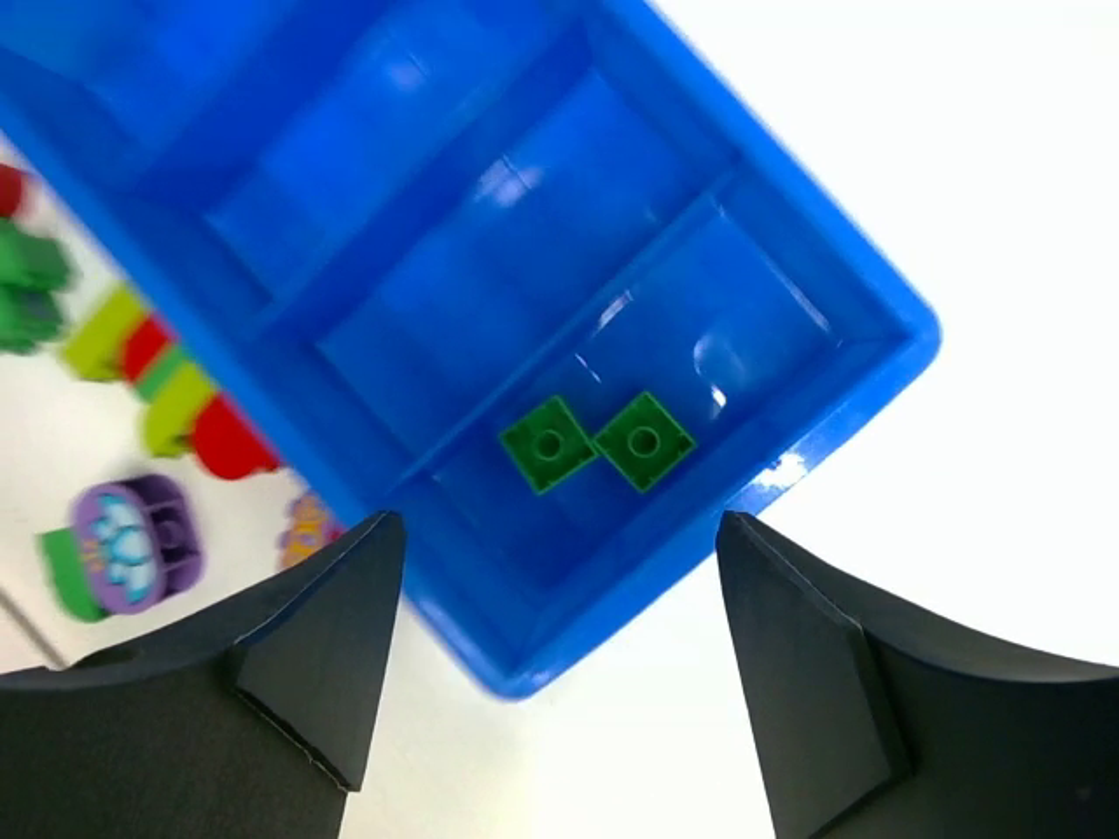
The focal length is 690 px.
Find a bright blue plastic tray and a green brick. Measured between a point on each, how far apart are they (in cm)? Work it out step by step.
Bright blue plastic tray: at (417, 219), depth ≈ 29.4 cm
Green brick: at (642, 441), depth ≈ 29.3 cm
Offset across the image ≈ 13.5 cm
Depth offset = 29.4 - 29.3 = 0.1 cm
Total distance = √(offset across the image² + depth offset²) = √(13.5² + 0.1²) = 13.5 cm
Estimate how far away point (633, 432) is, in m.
0.288
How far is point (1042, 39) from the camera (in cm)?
27.8
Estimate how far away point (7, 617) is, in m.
0.359
